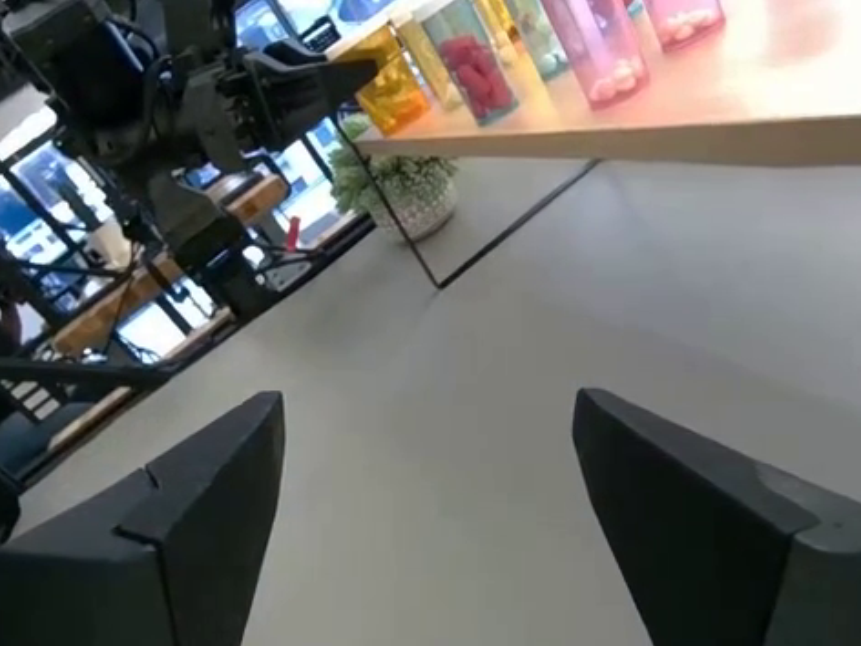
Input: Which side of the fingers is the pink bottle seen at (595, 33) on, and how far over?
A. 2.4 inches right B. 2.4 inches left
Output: A
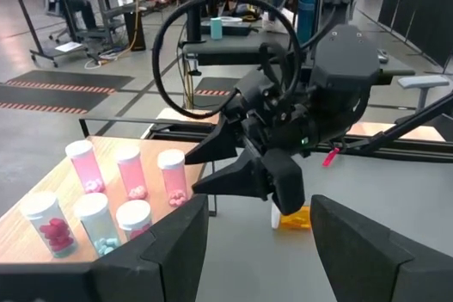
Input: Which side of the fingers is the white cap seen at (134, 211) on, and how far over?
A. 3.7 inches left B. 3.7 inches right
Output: A
